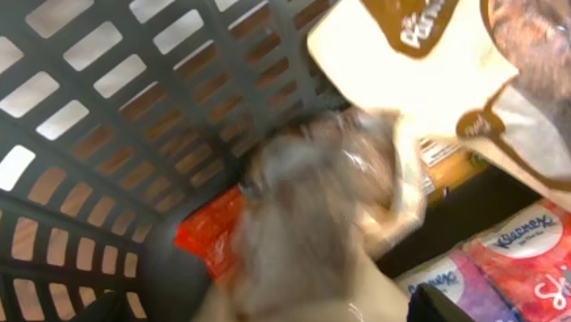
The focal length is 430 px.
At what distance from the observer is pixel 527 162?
0.735 ft

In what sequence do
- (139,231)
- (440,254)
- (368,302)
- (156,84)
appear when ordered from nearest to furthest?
1. (368,302)
2. (156,84)
3. (440,254)
4. (139,231)

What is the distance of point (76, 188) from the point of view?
0.228 m

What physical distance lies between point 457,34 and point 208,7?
146 mm

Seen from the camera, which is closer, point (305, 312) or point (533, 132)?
point (305, 312)

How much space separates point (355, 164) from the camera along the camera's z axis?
0.226 metres

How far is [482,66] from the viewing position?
250 millimetres

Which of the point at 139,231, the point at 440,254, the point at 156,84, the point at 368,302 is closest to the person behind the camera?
the point at 368,302

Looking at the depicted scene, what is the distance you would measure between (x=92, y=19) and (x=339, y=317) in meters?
0.163

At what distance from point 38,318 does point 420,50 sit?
0.825ft

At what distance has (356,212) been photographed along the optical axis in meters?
0.217

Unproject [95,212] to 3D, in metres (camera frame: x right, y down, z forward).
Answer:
(-0.115, 0.031, 0.247)

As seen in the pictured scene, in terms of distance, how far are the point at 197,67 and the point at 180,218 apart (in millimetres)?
122

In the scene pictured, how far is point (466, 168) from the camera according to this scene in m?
0.273

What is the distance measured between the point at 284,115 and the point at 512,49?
139 mm

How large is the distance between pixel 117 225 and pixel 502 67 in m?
0.245

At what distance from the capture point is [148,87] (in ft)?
0.708

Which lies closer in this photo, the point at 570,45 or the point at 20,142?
the point at 20,142

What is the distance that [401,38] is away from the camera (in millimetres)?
263

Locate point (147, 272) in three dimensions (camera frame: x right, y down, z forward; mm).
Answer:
(-98, 79, 291)

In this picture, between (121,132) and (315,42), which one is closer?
(121,132)

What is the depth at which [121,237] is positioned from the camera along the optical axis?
0.895 ft

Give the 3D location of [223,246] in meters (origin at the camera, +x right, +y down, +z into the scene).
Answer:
(-0.042, 0.057, 0.283)
